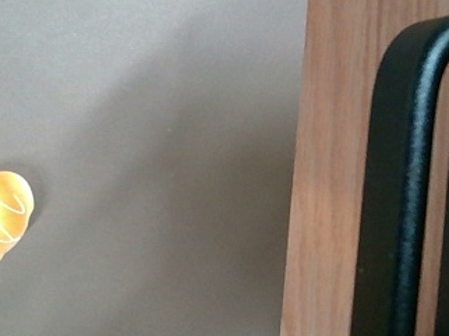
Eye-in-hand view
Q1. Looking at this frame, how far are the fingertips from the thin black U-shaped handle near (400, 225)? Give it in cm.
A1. 8.5 cm.

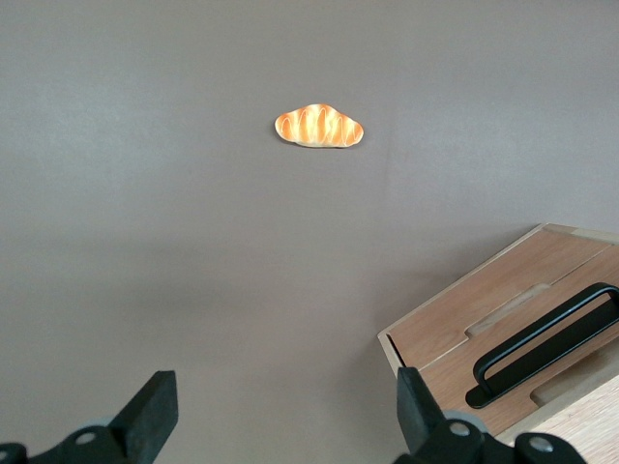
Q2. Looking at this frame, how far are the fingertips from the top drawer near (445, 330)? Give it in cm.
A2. 41.4 cm.

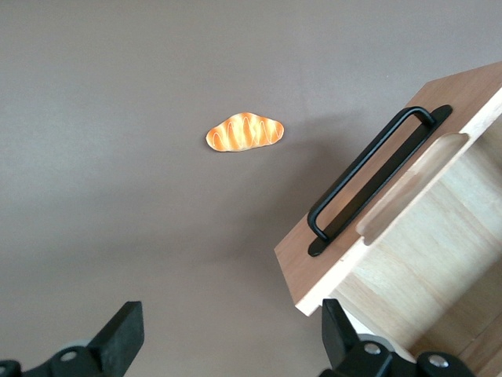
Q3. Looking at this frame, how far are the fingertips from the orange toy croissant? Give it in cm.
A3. 40.2 cm.

